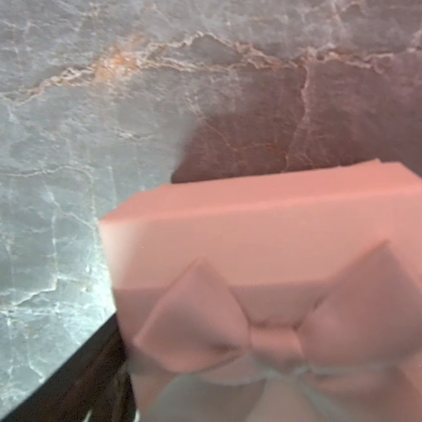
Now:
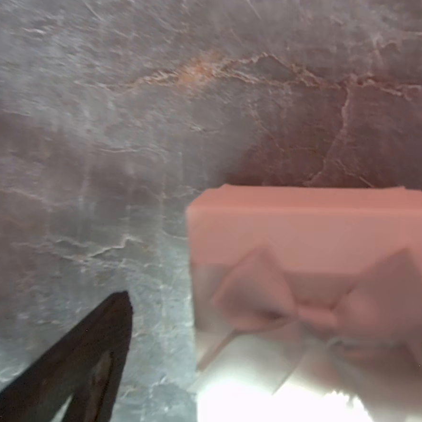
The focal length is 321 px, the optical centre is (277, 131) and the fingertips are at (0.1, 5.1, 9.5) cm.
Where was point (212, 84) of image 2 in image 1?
[139, 78]
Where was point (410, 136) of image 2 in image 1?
[385, 116]
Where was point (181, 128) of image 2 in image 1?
[106, 137]
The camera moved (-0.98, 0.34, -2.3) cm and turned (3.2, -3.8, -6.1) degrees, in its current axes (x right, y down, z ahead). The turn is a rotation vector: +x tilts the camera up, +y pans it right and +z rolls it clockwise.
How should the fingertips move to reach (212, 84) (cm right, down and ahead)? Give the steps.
Same point in image 1: (139, 78)
Lens distortion: small
With the camera's turn undone = (139, 78) rotated by (-3.2, 3.8, 6.1) degrees = (170, 85)
Shift in x = 170 - 212 = -42 px
Pixels from centre = 170 - 277 = -107 px
Depth = (focal length * move right - pixels from centre * move ahead) / shift = (321 * (-0.98) - (-107) * (-2.3)) / (-42) = (-314.58 - 246.1) / (-42) = -560.68 / (-42) = 13.3 cm
Right of the camera: about -2.7 cm
Down from the camera: about -1.8 cm
Offset = (right, down, depth) - fingertips = (-2.7, -1.8, 13.3) - (0.1, 5.1, 9.5) = (-2.8, -6.9, 3.8) cm
Would closing now pinch that exact spot? no
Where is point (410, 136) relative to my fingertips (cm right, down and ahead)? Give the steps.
Same point in image 1: (385, 116)
Lens distortion: small
With the camera's turn undone = (385, 116) rotated by (-3.2, 3.8, 6.1) degrees = (409, 147)
Shift in y = 147 - 136 = 11 px
Pixels from centre = 147 - 131 = 16 px
Depth = (focal length * move down - pixels from centre * move ahead) / shift = (321 * 0.34 - 16 * (-2.3)) / 11 = (109.14 - (-36.8)) / 11 = 145.94 / 11 = 13.3 cm
Right of the camera = (x - centre x) * depth / focal length = (410 - 277) * 13.3 / 321 = 5.5 cm
Down from the camera = (y - centre y) * depth / focal length = (136 - 131) * 13.3 / 321 = 0.2 cm
Offset = (right, down, depth) - fingertips = (5.5, 0.2, 13.3) - (0.1, 5.1, 9.5) = (5.4, -4.9, 3.8) cm
Would closing now pinch that exact spot? no
